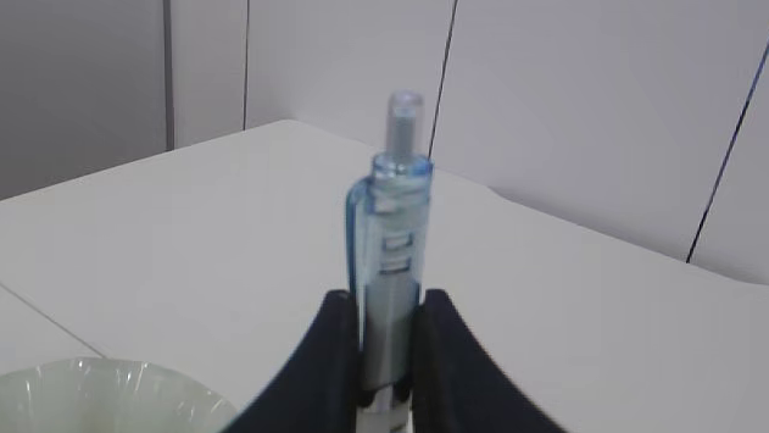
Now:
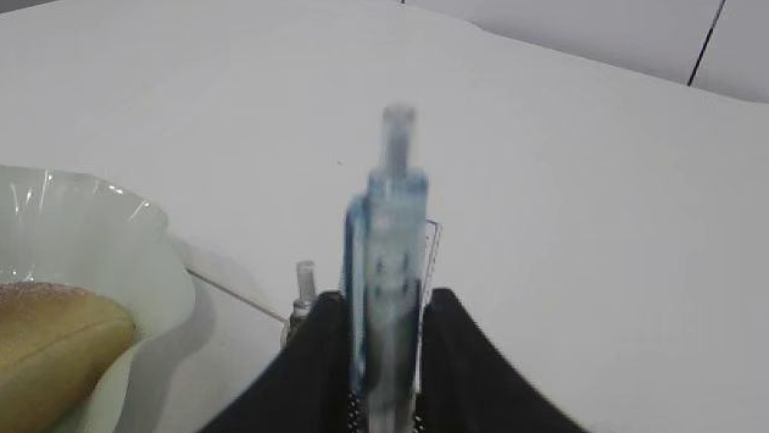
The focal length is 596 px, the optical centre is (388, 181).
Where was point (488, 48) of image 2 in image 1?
[504, 217]
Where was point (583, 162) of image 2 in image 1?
[590, 346]
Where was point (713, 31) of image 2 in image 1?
[707, 216]
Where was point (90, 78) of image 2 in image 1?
[160, 246]
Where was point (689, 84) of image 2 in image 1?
[687, 261]
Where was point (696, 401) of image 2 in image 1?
out of view
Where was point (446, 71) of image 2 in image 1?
[467, 242]
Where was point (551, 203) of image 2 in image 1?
[561, 390]
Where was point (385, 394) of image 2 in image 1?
moved
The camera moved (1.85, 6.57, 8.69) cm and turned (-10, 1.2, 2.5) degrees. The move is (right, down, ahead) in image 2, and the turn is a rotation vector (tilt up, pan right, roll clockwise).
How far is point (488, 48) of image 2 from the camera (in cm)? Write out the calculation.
In image 1: (504, 217)
Lens distortion: small
With the camera's turn undone = (504, 217) rotated by (10, -1.2, -2.5) degrees = (491, 108)
Parallax in y = 108 - 48 = 60 px
Pixels from centre = 108 - 181 = -73 px
Depth = (focal length * move down - pixels from centre * move ahead) / parallax = (596 * 6.57 - (-73) * 8.69) / 60 = (3915.72 - (-634.37)) / 60 = 4550.09 / 60 = 75.8 cm
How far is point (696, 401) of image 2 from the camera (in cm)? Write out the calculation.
In image 1: out of view, so can't triangulate
Depth ≈ 32.0 cm
